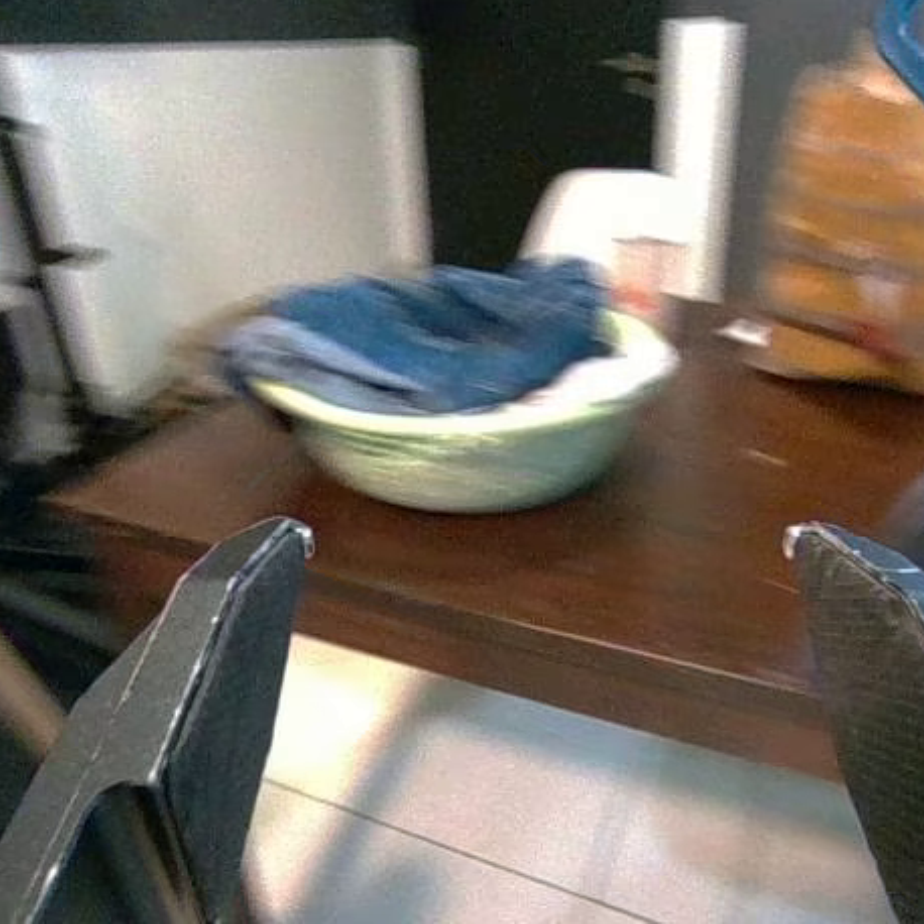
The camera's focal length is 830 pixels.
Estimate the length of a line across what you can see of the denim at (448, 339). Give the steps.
Actual size: about 26.8 cm
Opposite edges: (226, 353), (596, 330)
Size in the image = sqrt((596 - 226)^2 + (353 - 330)^2) = 371 px
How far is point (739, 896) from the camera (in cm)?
103.5
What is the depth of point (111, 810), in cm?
6.5
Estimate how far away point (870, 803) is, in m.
0.089
